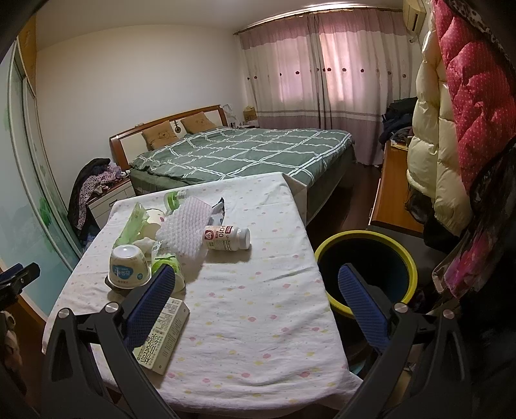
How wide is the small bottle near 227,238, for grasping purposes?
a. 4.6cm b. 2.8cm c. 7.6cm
a
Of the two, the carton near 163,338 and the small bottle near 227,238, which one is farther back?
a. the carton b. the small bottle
b
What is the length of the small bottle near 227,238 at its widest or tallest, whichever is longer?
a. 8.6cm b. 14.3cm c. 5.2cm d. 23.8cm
a
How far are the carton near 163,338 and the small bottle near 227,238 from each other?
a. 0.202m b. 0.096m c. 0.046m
a
